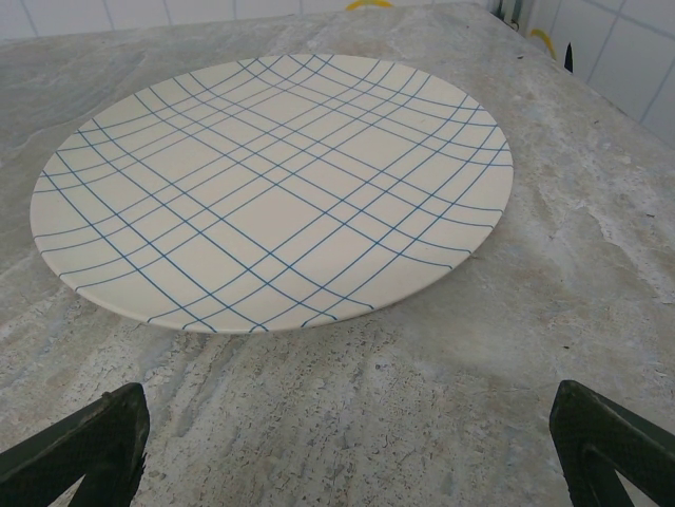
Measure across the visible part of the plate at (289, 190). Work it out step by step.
Actual span ~ 23.4 cm
Opposite edges: (30, 222), (511, 164)
Apparent span = sqrt((511 - 30)**2 + (222 - 164)**2) = 484 px
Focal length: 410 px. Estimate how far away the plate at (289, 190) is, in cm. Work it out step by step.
Depth = focal length * actual span / apparent span = 410 * 23.4 / 484 = 19.8 cm
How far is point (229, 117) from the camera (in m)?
0.269
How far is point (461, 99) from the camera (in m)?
0.262
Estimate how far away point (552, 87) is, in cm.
30.0
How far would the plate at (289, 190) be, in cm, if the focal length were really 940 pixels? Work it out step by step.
Depth = focal length * actual span / apparent span = 940 * 23.4 / 484 = 45.4 cm
